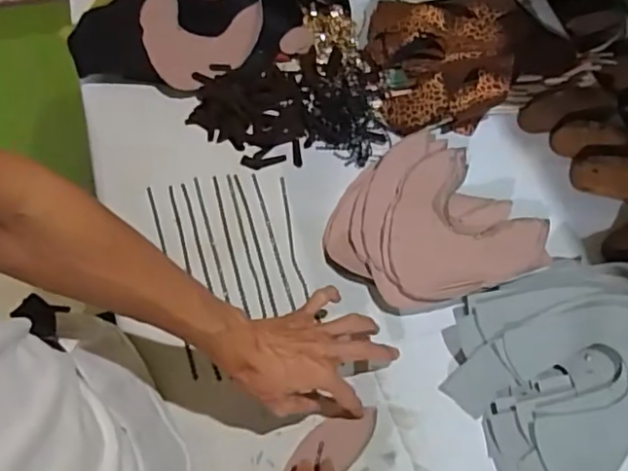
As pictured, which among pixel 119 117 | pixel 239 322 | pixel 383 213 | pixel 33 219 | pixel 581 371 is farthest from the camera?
pixel 119 117

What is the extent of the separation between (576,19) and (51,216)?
0.81 meters

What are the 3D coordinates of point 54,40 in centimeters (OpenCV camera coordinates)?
(-50.3, -38.2, 109.7)

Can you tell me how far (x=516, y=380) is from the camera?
626 millimetres

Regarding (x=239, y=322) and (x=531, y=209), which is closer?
(x=239, y=322)

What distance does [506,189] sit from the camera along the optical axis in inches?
28.76

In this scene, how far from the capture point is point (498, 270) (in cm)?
65.8

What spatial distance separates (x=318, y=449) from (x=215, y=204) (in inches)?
11.78

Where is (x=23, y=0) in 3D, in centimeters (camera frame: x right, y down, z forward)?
(-49.5, -40.4, 95.8)

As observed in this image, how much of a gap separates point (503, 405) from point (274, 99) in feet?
1.51

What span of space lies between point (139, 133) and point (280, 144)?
18.7cm

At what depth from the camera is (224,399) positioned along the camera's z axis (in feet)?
2.11

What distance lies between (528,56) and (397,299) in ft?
1.23

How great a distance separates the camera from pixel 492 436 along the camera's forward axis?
624 millimetres

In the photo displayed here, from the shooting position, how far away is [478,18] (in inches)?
29.04

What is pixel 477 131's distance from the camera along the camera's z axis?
0.76m

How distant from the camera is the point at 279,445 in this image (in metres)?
0.63

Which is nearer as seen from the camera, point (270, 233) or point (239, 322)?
point (239, 322)

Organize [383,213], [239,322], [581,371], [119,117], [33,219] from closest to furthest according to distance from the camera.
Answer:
[33,219], [239,322], [581,371], [383,213], [119,117]

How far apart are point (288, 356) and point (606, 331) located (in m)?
0.32

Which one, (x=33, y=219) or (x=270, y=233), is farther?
(x=270, y=233)

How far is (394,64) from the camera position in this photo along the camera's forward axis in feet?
2.44

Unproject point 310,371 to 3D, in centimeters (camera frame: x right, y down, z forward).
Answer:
(-0.3, 12.3, 56.9)
